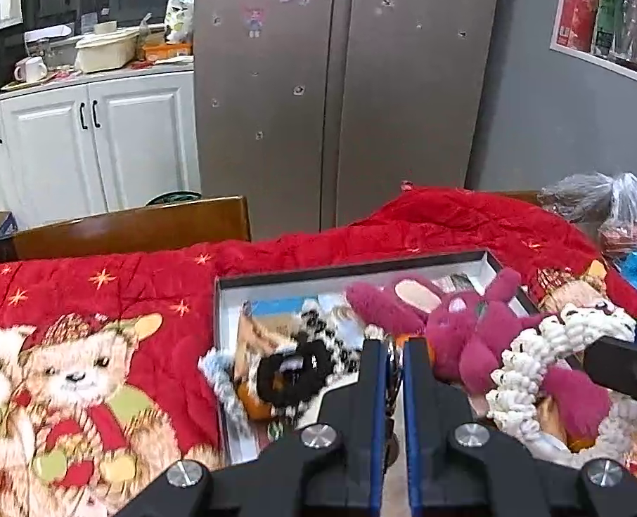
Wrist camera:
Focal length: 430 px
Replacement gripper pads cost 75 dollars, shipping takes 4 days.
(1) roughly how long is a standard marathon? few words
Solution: About 42.2 km
(2) Give the range difference of the point at (285, 220) relative to the point at (512, 162). (Unit: feet) Format: JSON
Solution: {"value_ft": 0.7}
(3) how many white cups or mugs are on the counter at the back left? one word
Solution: One
(4) For this photo, is the point at (185, 276) or the point at (402, 88) closer to the camera? Format: JSON
Solution: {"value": "point at (185, 276)"}
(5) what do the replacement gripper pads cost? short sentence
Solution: The replacement gripper pads cost 75 dollars.
(6) The point at (256, 277) and the point at (32, 213): which is further from the camera? Format: JSON
Solution: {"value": "point at (32, 213)"}
(7) Which of the point at (94, 25) or the red cloth located at (124, 288) is the shorter distance from the camera? Format: JSON
Solution: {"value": "red cloth located at (124, 288)"}
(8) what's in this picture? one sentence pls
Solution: A gripper is over a box holding a pink plush toy and some beaded or braided items, on a red quilted cover with teddy bears, with a kitchen area behind.
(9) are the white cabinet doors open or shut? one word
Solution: Shut
